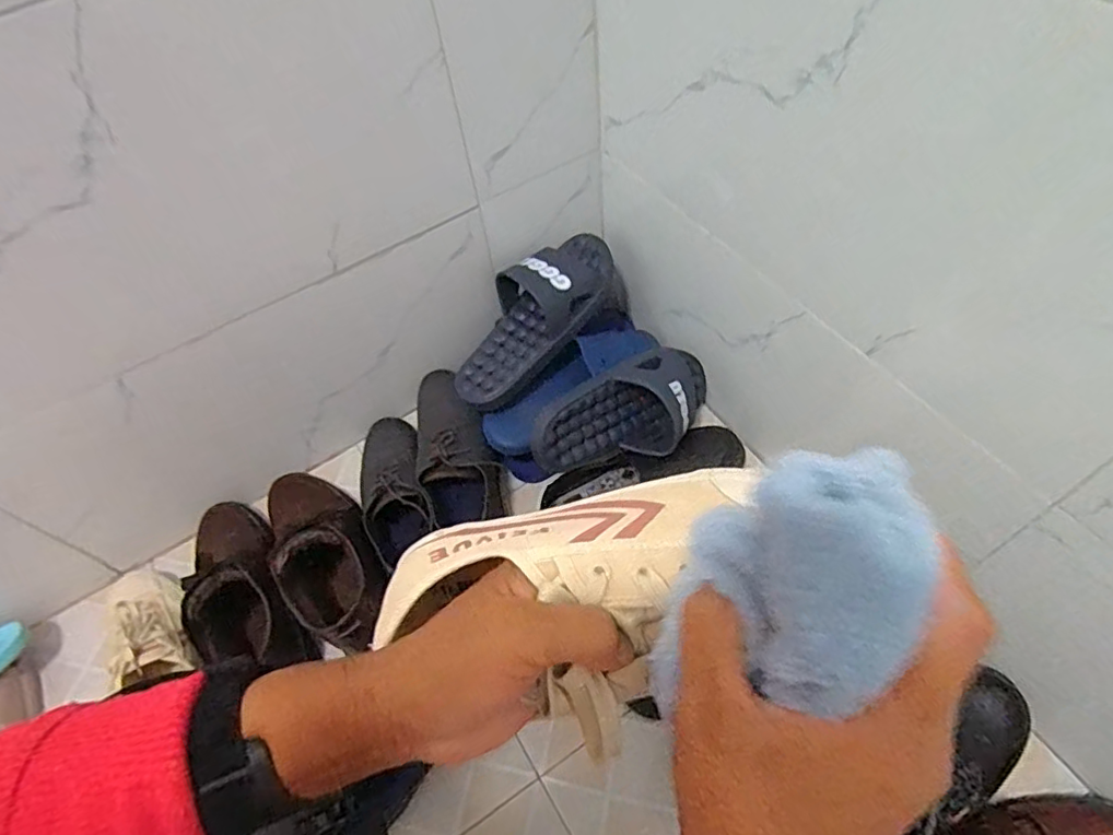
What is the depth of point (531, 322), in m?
0.76
